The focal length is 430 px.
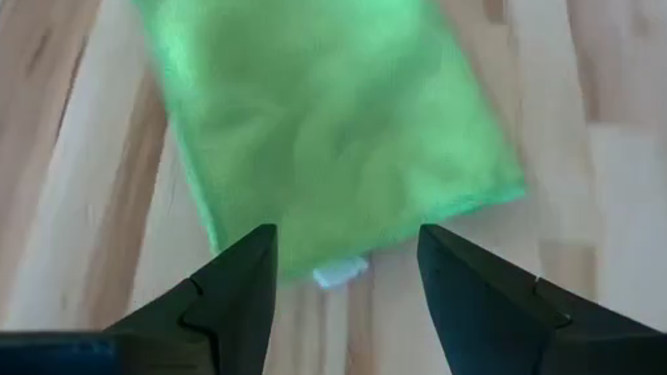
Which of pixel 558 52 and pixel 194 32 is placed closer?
pixel 194 32

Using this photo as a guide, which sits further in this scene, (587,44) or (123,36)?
(587,44)

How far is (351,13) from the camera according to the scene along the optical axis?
0.219 metres

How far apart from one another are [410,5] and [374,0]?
0.019m

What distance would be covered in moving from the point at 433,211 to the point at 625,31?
194 millimetres

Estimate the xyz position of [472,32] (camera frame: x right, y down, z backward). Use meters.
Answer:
(0.079, -0.089, -0.244)

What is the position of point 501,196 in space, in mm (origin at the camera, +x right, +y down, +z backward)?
(78, 4, -202)

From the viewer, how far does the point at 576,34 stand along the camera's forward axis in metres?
0.261

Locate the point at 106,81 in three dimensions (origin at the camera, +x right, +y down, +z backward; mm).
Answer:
(-103, -48, -187)

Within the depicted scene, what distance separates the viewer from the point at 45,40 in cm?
18.7

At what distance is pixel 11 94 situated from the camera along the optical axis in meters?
0.176

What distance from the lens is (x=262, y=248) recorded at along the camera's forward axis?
0.288 feet

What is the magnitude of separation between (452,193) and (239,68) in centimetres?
11.4

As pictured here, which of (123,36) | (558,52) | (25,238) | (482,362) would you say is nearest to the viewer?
(482,362)

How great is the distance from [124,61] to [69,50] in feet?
0.082

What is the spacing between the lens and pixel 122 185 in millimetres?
175

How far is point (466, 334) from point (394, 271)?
0.351 ft

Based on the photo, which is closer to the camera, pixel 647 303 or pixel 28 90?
pixel 28 90

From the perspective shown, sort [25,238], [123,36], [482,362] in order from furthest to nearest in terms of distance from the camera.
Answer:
[123,36] → [25,238] → [482,362]

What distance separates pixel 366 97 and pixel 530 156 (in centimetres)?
9.3

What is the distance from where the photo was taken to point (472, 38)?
0.242m

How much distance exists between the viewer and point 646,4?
285 millimetres

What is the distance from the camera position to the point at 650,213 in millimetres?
231
